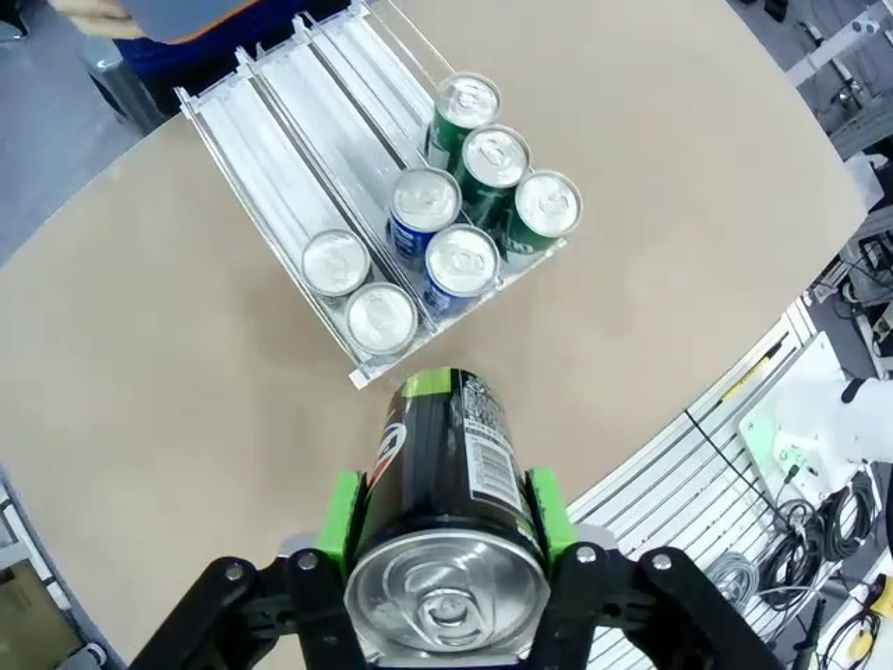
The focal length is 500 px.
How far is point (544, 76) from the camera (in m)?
0.52
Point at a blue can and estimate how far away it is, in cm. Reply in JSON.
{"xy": [426, 203], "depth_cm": 35.1}
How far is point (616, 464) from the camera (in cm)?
49.5
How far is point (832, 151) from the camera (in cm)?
56.4
